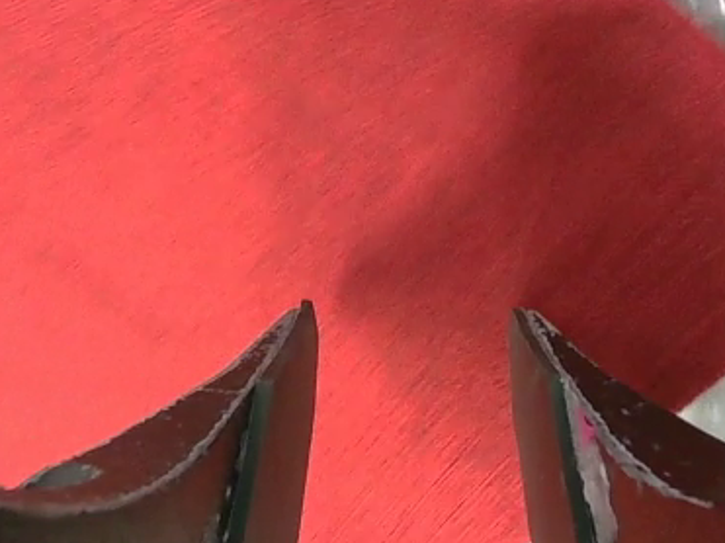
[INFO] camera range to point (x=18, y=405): 8.1 in
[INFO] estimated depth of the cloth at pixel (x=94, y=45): 6.3 in
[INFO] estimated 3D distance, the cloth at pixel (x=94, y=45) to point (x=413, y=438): 4.3 in
